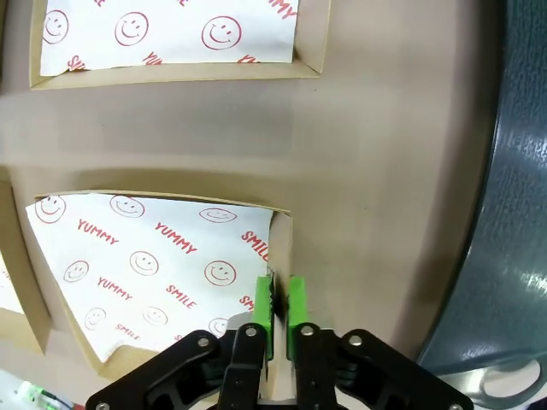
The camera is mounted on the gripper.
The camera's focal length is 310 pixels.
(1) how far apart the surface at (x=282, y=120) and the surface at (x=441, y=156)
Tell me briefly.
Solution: Best guess: 84 millimeters.
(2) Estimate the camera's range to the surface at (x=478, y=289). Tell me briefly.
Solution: Looks like 167 millimeters.
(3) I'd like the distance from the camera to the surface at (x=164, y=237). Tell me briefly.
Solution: 156 millimeters.
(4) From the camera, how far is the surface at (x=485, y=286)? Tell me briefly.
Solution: That's 167 millimeters.
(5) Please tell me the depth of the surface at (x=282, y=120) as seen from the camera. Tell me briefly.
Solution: 140 millimeters or so.
